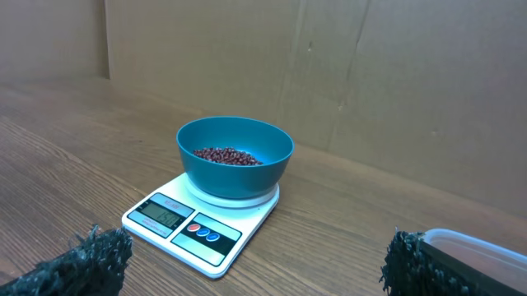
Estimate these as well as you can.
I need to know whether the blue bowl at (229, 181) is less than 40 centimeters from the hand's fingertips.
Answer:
Yes.
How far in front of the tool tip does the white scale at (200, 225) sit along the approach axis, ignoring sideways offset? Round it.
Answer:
Roughly 19 centimeters.
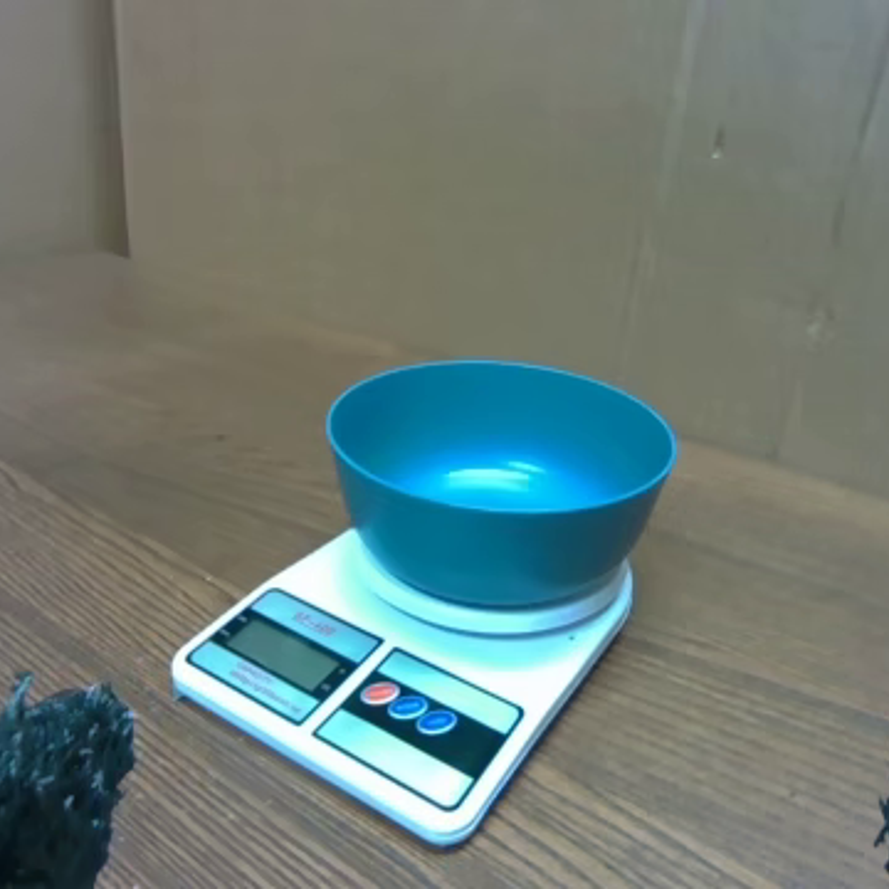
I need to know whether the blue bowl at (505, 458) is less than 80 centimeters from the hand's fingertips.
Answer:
Yes.
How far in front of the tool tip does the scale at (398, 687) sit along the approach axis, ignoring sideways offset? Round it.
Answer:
Roughly 19 centimeters.
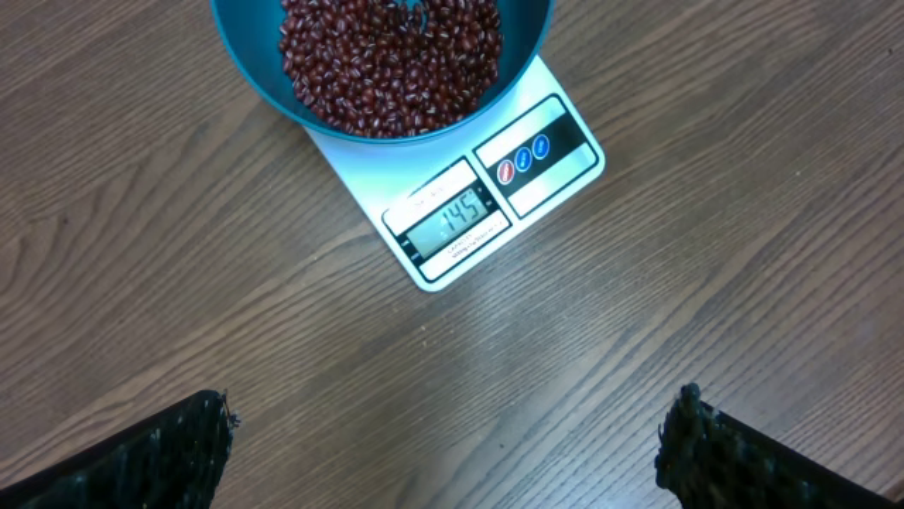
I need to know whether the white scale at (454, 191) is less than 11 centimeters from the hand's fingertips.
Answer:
No.
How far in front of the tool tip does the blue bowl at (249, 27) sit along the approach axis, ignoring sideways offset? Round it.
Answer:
Roughly 20 centimeters.
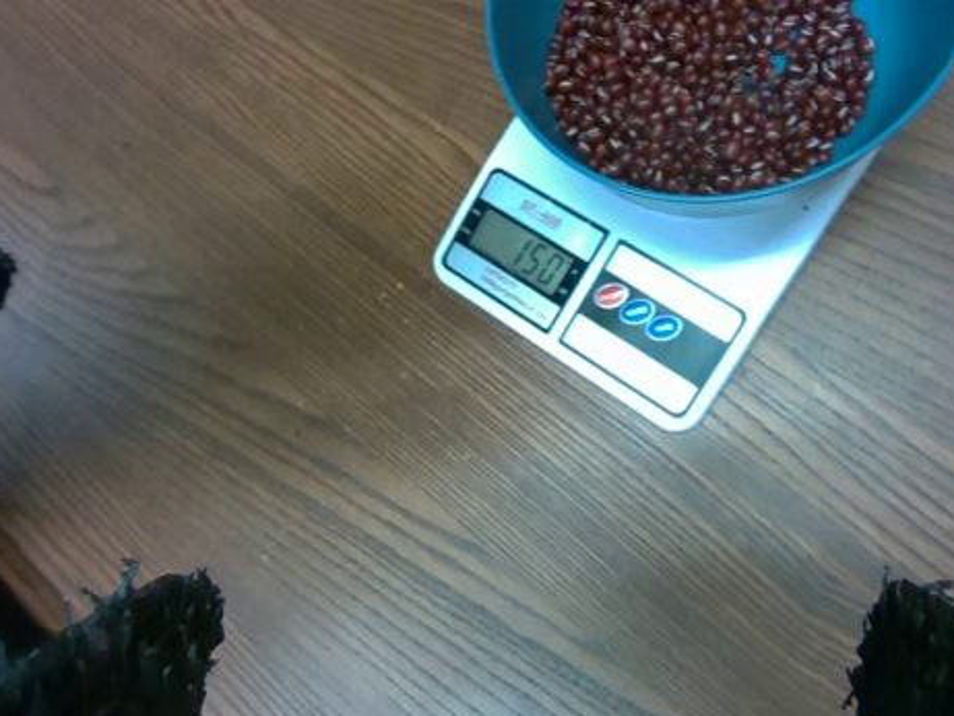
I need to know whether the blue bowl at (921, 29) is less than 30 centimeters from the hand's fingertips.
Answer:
Yes.
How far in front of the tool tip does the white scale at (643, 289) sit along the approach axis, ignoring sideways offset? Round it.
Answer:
Roughly 22 centimeters.
